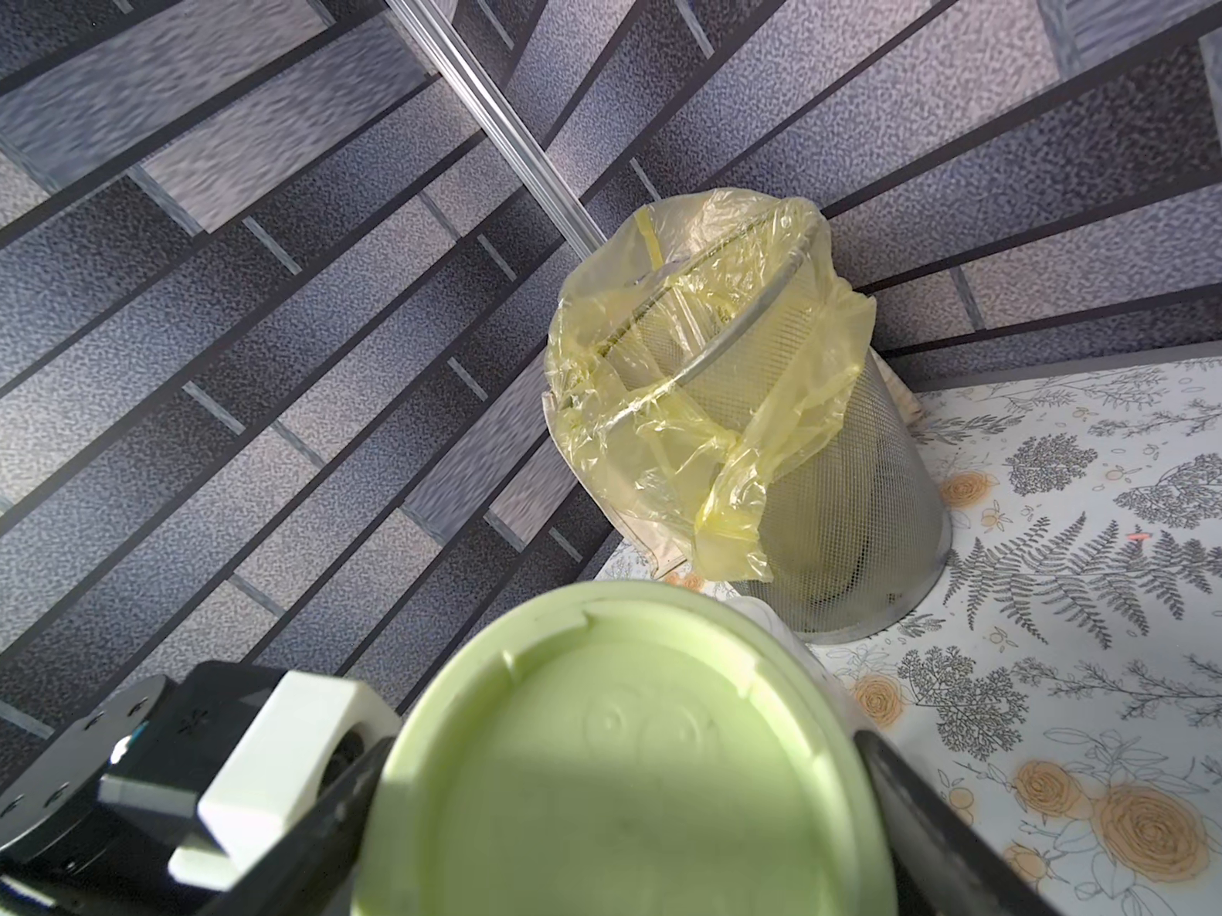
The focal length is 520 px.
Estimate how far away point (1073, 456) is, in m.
0.405
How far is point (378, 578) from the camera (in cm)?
67.6
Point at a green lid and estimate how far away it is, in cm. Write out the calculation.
Position in the image: (625, 774)
Opposite edges: (391, 754), (857, 754)
Size in pixels = 857 − 391 = 466 px
Real size ≈ 7.5 cm
Depth = focal length × real size / size in pixels = 520 × 7.5 / 466 = 8.4 cm
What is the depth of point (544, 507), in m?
0.795
